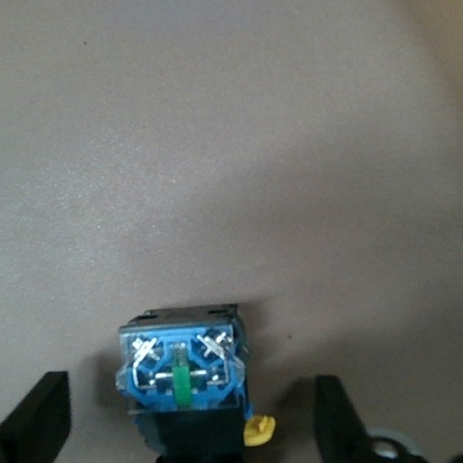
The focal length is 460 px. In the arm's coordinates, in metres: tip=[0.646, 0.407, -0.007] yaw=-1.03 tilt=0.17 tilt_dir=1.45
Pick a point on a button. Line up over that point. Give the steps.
Button: at (180, 378)
Spot straight below the gripper: (196, 387)
Gap right in the picture ≈ 0.002 m
Gap up in the picture ≈ 0.015 m
Picture right, in the arm's axes = (cos(yaw), sin(yaw)) = (cos(-1.03), sin(-1.03)) = (0.515, -0.857)
Picture up, in the arm's axes = (-sin(yaw), cos(yaw)) = (0.857, 0.515)
Move = gap right × picture right + gap up × picture up = 0.002 × (0.515, -0.857) + 0.015 × (0.857, 0.515) = (0.014, 0.006) m
Goal = tip + move = (0.646, 0.407) + (0.014, 0.006) = (0.660, 0.413) m
Distance to move = √(0.014² + 0.006²) = 0.015 m
Lined up already (within 0.02 m)? 0.015 < 0.02, so yes
